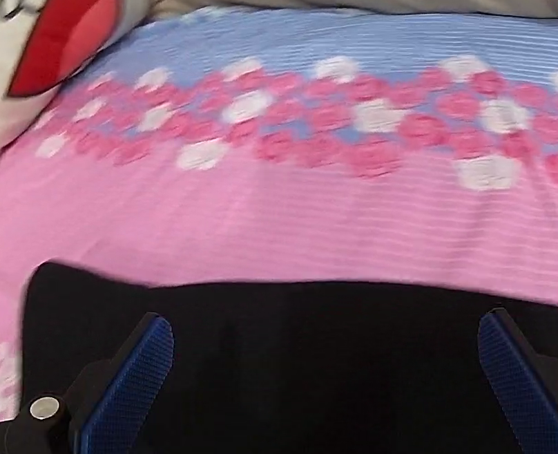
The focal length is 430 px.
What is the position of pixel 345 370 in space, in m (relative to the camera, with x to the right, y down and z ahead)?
(0.026, 0.059, 0.165)

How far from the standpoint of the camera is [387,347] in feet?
0.547

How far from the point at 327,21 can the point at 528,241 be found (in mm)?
297

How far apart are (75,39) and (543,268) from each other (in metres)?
0.498

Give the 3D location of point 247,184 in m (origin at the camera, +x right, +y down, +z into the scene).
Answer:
(-0.021, -0.028, 0.277)

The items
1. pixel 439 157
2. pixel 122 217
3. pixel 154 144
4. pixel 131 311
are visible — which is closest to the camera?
pixel 131 311

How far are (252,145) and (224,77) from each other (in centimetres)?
11.1

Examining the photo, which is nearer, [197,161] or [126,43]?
[197,161]

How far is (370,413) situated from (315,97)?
0.238 metres

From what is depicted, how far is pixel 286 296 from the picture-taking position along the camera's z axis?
19.1cm

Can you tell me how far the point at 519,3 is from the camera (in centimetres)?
29.3

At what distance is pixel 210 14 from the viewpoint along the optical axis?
0.459 metres

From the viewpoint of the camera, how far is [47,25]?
0.384m

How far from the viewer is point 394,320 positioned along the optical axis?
0.566 feet

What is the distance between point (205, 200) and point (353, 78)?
152 millimetres

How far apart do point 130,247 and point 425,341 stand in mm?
194

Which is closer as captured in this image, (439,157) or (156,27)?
(439,157)

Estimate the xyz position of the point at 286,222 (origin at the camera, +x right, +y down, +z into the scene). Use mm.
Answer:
(4, -2, 249)

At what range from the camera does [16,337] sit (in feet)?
0.815

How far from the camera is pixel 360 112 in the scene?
0.294 meters

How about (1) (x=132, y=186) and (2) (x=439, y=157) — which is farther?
(1) (x=132, y=186)

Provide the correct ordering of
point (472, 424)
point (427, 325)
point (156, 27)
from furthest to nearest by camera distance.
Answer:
point (156, 27) → point (427, 325) → point (472, 424)

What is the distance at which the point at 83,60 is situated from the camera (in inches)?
17.85
